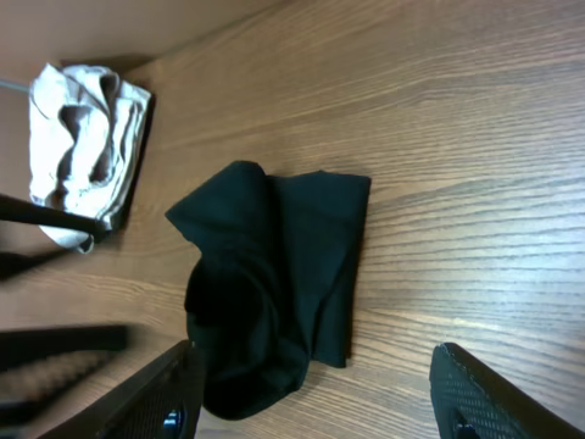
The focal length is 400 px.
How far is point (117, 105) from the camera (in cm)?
62.4
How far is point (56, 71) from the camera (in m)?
0.64
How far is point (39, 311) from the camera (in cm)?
82.6
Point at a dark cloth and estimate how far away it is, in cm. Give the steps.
Location: (272, 227)
Endpoints: (189, 284), (351, 305)
Size in pixels = √((351 − 189)² + (305 − 284)²) = 163 px
Physical size ≈ 16.2 cm
Depth = focal length × physical size / size in pixels = 400 × 16.2 / 163 = 39.8 cm
